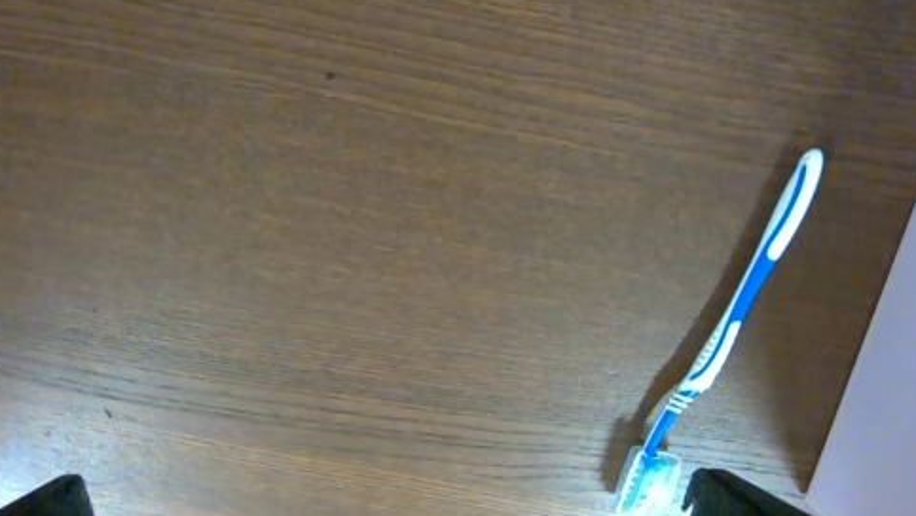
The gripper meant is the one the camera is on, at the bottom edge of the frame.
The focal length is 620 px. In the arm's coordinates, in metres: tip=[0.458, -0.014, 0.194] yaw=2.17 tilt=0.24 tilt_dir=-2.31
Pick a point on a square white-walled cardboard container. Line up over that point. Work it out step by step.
Square white-walled cardboard container: pixel (909, 477)
Where the gripper would land: (421, 265)
Gap right in the picture ≈ 0.194 m
Gap up in the picture ≈ -0.069 m
Picture right, in the arm's axes = (cos(yaw), sin(yaw)) = (cos(2.17), sin(2.17)) = (-0.564, 0.826)
Picture up, in the arm's axes = (-sin(yaw), cos(yaw)) = (-0.826, -0.564)
Move = gap right × picture right + gap up × picture up = 0.194 × (-0.564, 0.826) + (-0.069) × (-0.826, -0.564) = (-0.052, 0.199) m
Target = tip + move = (0.458, -0.014) + (-0.052, 0.199) = (0.406, 0.185) m
Length of the move = √((-0.052)² + 0.199²) = 0.206 m
Lined up before the move (within 0.02 m)? 0.206 ≥ 0.02, so no
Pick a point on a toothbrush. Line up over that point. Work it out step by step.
Toothbrush: pixel (647, 486)
Where the gripper would land: (421, 265)
Gap right in the picture ≈ 0.114 m
Gap up in the picture ≈ -0.107 m
Picture right, in the arm's axes = (cos(yaw), sin(yaw)) = (cos(2.17), sin(2.17)) = (-0.564, 0.826)
Picture up, in the arm's axes = (-sin(yaw), cos(yaw)) = (-0.826, -0.564)
Move = gap right × picture right + gap up × picture up = 0.114 × (-0.564, 0.826) + (-0.107) × (-0.826, -0.564) = (0.024, 0.155) m
Target = tip + move = (0.458, -0.014) + (0.024, 0.155) = (0.482, 0.141) m
Length of the move = √(0.024² + 0.155²) = 0.157 m
Lined up before the move (within 0.02 m)? 0.157 ≥ 0.02, so no
